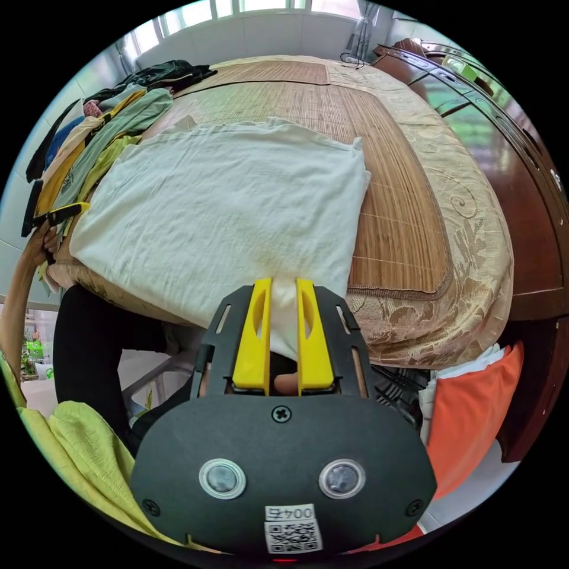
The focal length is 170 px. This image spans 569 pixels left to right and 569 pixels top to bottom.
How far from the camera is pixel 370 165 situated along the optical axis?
0.720ft

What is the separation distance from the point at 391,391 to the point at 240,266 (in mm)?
983

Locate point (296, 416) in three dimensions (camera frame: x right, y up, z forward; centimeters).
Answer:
(0.4, -4.1, 4.4)

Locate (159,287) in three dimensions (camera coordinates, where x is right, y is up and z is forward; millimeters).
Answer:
(-163, 0, 182)

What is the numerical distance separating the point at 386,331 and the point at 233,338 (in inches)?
8.06

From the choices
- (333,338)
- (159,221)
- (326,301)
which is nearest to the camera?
(333,338)

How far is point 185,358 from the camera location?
620mm

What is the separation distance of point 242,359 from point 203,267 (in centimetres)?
15.0

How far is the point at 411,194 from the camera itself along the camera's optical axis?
20.6 cm

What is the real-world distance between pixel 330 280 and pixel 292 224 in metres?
0.08

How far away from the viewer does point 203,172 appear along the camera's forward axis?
8.21 inches

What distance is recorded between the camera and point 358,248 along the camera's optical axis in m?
0.19

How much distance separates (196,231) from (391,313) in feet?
0.89

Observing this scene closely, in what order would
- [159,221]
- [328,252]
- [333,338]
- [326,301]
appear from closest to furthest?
[333,338]
[326,301]
[328,252]
[159,221]

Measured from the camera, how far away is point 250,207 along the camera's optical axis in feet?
0.63

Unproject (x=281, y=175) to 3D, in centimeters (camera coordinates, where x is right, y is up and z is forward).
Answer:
(-0.2, 15.6, 19.9)

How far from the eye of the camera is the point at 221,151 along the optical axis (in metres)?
0.22

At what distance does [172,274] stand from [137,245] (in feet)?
0.32

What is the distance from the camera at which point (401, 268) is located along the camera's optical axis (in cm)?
18.5

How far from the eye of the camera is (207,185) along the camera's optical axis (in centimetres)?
20.3

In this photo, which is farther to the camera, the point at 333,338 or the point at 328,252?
the point at 328,252

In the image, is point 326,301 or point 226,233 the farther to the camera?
point 226,233

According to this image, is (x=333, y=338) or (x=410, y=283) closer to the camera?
(x=333, y=338)
